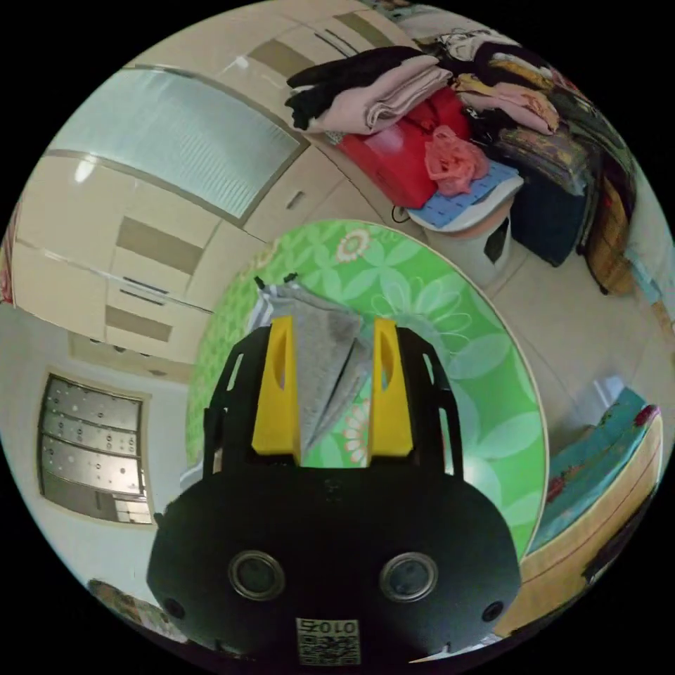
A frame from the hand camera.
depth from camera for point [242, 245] 728 millimetres
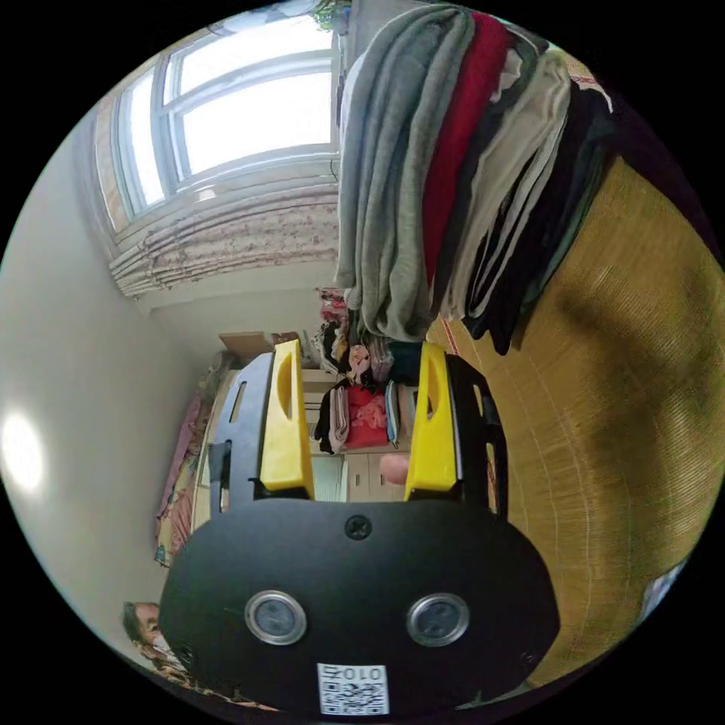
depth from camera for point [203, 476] 1601 millimetres
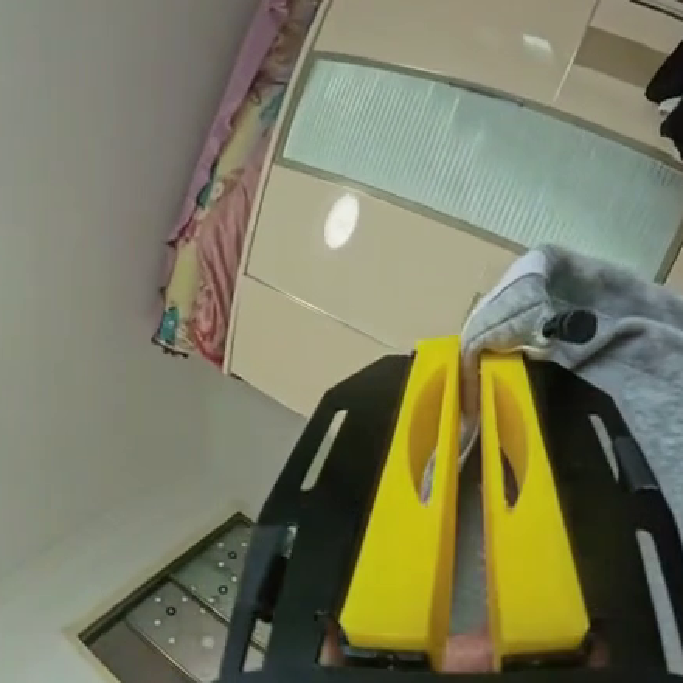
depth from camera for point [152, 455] 2860 millimetres
